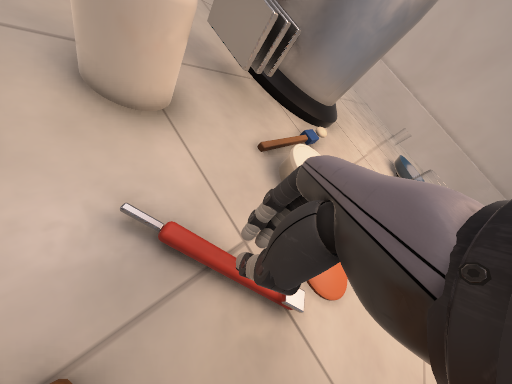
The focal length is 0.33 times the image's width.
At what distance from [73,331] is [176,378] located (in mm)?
84

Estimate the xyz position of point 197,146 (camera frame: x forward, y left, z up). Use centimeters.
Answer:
(27.9, 8.8, 6.9)

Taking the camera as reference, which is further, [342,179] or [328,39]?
[328,39]

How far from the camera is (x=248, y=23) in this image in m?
0.32

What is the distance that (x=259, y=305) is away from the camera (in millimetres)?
213

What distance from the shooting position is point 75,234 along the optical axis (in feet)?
0.51

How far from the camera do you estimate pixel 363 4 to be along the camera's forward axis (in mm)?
398

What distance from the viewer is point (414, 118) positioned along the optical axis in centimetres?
158.1

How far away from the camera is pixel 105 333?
0.14 meters

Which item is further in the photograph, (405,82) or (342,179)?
(405,82)

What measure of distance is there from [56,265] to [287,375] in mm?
235

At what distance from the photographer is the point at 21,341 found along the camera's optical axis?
11.7 centimetres

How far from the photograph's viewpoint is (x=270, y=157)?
14.66 inches

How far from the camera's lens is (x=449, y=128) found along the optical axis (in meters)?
1.48

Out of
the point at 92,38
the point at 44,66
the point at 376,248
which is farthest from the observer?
the point at 44,66

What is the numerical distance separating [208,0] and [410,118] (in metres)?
1.78

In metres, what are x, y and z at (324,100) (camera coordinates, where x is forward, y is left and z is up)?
(0.585, -0.217, 0.290)

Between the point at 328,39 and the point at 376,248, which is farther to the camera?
the point at 328,39

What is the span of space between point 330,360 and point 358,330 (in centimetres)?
7.9

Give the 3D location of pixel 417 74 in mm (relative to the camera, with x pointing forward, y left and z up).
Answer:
(1507, -1316, 958)

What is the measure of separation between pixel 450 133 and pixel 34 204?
7.378 ft

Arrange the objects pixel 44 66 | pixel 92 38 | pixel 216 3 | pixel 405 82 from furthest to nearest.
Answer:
pixel 405 82, pixel 216 3, pixel 44 66, pixel 92 38

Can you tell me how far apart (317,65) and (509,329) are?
0.60m
